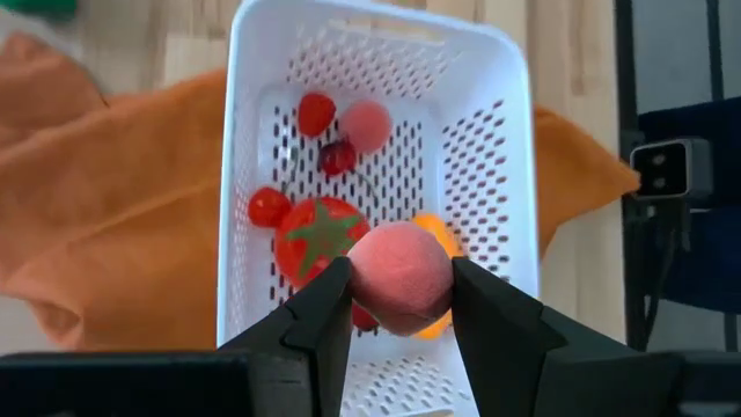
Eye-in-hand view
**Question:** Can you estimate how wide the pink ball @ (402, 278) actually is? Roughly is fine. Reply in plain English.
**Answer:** The breadth of the pink ball @ (402, 278) is about 3cm.

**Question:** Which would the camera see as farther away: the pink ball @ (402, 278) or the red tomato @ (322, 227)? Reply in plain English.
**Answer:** Comparing how far the pink ball @ (402, 278) and the red tomato @ (322, 227) are from the camera, the farther is the red tomato.

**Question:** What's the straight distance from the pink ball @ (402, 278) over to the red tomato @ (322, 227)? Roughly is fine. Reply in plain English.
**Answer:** The segment joining the pink ball @ (402, 278) and the red tomato @ (322, 227) has a length of 11cm.

